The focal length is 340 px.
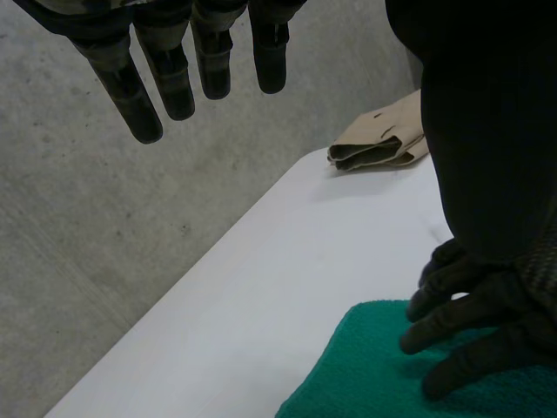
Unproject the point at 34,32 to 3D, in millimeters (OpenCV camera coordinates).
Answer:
(-418, -306, 579)

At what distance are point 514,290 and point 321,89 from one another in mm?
1022

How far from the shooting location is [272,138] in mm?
938

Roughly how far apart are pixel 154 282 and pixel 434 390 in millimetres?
589

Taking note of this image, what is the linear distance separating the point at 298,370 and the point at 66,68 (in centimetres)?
63.7

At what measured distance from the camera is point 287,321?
0.411 m

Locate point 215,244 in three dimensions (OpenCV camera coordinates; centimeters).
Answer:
(-14.5, 7.3, 77.5)

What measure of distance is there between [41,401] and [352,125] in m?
0.740

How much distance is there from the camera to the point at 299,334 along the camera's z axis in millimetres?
382

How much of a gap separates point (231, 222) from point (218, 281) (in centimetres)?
23.8

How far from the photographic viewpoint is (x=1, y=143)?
0.536 m

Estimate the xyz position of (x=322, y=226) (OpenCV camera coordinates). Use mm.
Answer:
(72, 25, 569)

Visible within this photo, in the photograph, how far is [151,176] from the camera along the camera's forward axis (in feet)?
2.288

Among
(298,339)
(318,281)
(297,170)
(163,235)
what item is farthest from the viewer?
(297,170)

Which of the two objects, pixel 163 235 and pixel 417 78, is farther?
pixel 417 78

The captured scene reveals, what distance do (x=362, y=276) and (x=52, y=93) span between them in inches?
23.53

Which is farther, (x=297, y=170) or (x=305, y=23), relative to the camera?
(x=305, y=23)

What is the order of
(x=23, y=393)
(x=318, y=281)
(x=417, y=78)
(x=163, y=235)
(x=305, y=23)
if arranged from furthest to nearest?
(x=417, y=78), (x=305, y=23), (x=163, y=235), (x=23, y=393), (x=318, y=281)

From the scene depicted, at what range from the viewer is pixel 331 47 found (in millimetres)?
1158

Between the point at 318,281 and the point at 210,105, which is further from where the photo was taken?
the point at 210,105

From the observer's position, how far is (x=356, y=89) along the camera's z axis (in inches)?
48.92

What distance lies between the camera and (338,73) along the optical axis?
1.178 meters

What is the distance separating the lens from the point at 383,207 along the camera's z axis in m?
0.518
